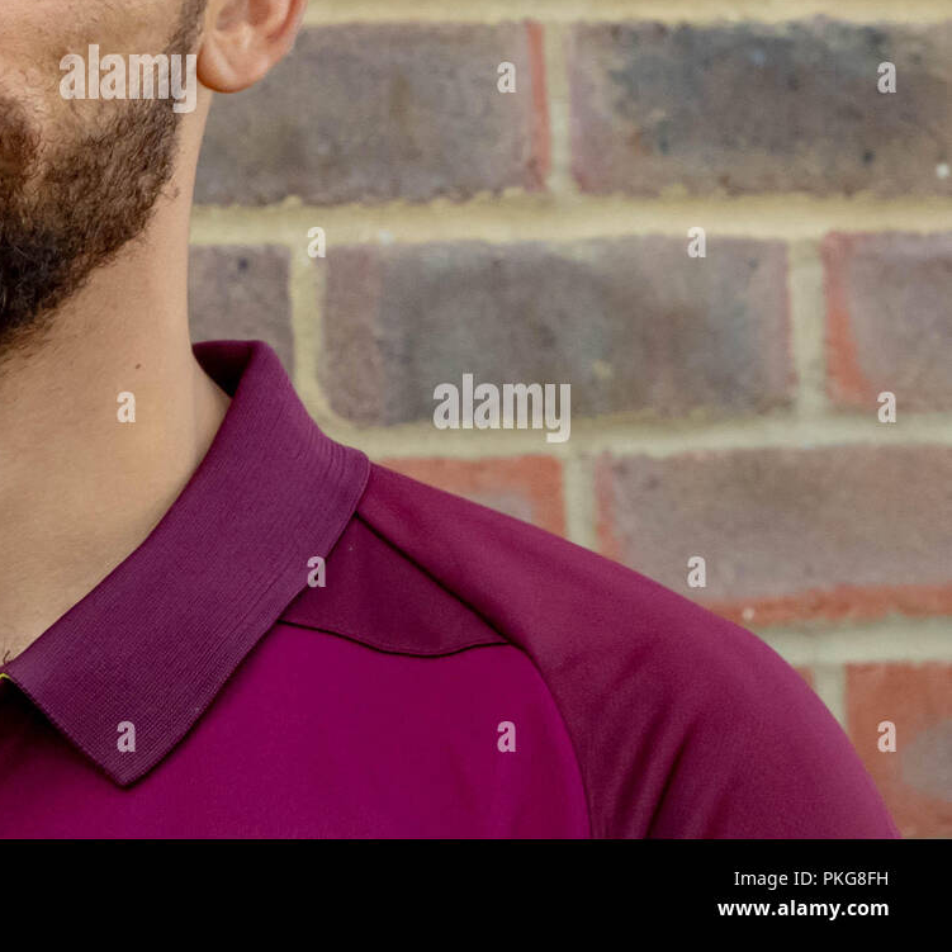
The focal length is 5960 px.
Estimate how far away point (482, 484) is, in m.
2.185
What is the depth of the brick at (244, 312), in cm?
217.7
